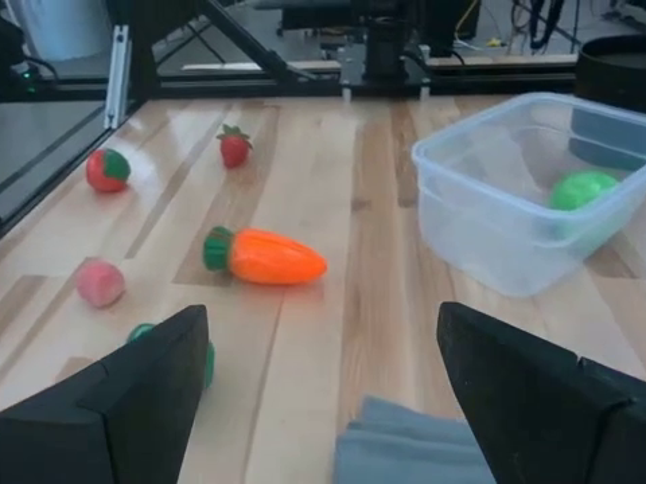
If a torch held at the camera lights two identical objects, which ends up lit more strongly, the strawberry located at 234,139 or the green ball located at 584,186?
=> the green ball
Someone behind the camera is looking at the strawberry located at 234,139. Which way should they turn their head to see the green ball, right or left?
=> right
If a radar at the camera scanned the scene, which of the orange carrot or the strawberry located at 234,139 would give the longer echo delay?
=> the strawberry
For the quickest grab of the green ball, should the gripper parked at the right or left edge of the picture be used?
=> right
